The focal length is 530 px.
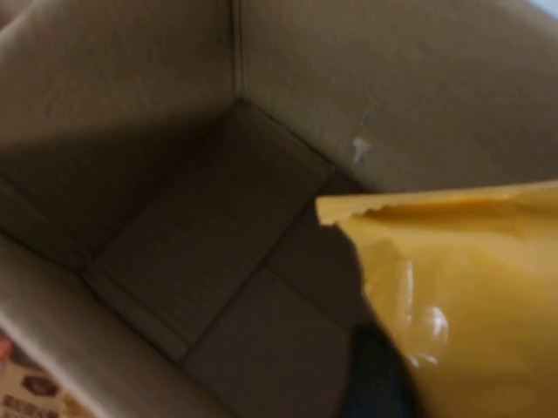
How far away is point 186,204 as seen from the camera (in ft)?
1.126

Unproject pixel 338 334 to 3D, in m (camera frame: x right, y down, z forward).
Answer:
(0.038, 0.071, 0.328)

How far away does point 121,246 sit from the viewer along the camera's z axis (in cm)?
33.3

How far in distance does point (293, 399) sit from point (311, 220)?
111 millimetres

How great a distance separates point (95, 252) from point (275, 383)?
135 millimetres

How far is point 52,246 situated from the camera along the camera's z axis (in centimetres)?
28.2

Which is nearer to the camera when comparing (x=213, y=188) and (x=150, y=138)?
(x=150, y=138)

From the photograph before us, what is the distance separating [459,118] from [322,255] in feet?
0.434

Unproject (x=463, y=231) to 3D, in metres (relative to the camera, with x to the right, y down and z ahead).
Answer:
(0.038, 0.002, 0.108)

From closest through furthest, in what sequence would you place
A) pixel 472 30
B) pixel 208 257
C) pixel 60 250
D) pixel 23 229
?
pixel 472 30 → pixel 23 229 → pixel 60 250 → pixel 208 257

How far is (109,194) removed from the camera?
29.8 centimetres

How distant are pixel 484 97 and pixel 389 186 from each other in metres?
0.119

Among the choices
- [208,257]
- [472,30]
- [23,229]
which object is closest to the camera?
[472,30]

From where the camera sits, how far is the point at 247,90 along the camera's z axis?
13.68 inches

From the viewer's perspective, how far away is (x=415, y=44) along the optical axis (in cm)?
22.0

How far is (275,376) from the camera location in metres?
0.318

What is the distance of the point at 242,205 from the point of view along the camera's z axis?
34.6 cm

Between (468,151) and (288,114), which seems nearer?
(468,151)

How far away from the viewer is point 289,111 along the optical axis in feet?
1.104

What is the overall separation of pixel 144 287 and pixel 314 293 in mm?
106

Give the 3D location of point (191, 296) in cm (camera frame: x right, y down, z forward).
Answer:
(-5.3, 4.7, 32.8)

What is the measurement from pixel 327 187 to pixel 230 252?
78 mm

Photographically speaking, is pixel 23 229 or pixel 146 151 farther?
pixel 146 151
